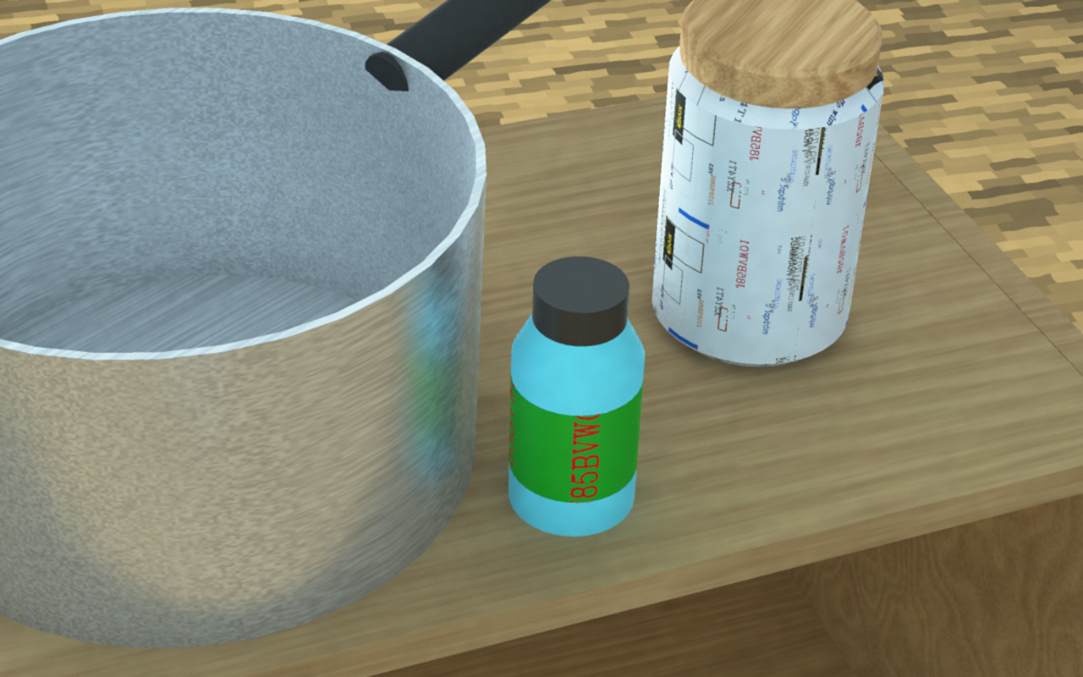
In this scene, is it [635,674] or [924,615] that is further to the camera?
[635,674]

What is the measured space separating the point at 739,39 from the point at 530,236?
6.14 inches

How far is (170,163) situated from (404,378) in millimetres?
183

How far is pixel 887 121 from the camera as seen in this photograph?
3221 millimetres

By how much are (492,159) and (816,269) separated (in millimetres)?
188

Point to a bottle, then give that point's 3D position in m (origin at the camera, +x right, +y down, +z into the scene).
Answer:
[575,400], at (0.011, 0.019, 0.608)

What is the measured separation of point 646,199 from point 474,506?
0.655 ft

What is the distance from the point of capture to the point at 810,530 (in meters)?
0.648

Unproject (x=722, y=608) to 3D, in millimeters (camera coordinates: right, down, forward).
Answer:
(92, 137, 994)

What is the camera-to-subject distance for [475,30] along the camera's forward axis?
2.225ft

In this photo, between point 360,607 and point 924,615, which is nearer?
point 360,607

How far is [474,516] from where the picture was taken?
649 mm

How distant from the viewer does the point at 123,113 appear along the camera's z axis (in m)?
0.700

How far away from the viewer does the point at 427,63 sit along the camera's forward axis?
0.667 metres

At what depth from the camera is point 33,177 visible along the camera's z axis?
69.4 centimetres

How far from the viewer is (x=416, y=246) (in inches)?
27.45

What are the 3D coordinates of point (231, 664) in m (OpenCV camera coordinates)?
(-0.094, 0.099, 0.594)

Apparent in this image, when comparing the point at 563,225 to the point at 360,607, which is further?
the point at 563,225
